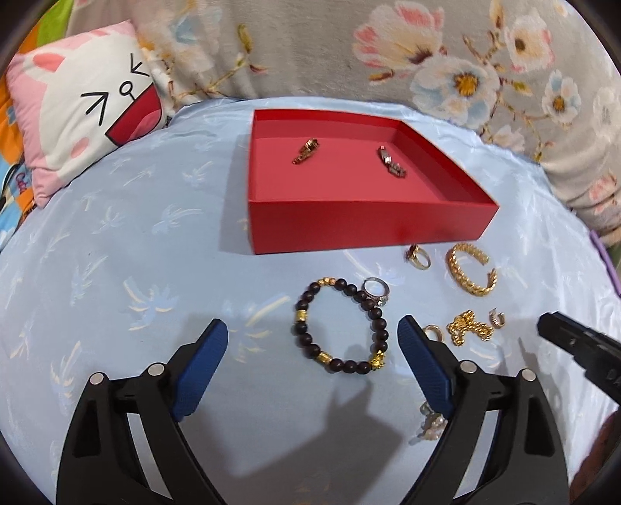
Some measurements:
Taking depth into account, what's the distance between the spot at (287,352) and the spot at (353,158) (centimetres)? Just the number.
26.8

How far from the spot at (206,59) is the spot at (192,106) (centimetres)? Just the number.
12.0

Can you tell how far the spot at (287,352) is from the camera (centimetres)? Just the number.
13.0

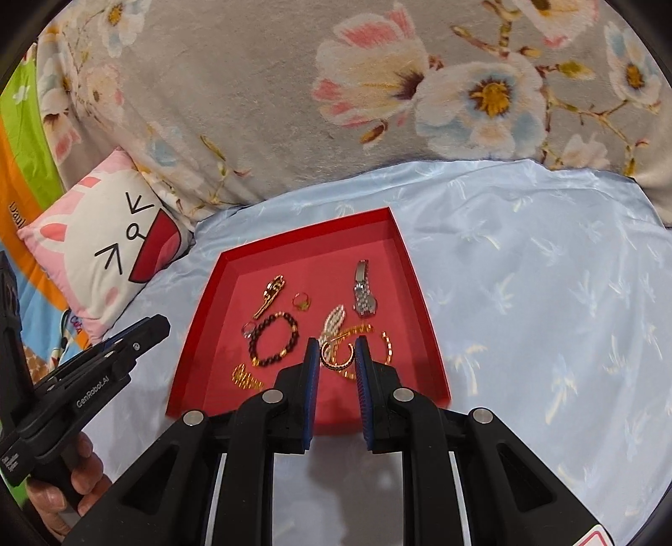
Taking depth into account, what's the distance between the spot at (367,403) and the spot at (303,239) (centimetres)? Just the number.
28.2

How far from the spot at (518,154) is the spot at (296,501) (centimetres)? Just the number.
54.2

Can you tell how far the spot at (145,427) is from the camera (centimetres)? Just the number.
21.9

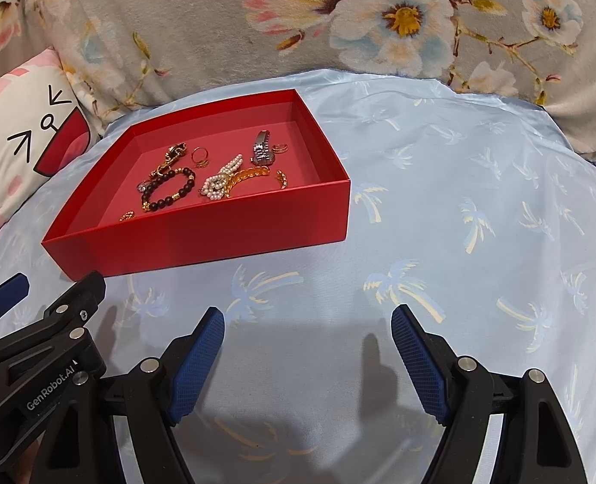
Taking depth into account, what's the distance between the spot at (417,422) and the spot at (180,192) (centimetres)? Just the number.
25.7

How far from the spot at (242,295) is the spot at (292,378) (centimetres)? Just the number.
6.1

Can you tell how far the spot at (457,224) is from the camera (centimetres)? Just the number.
18.5

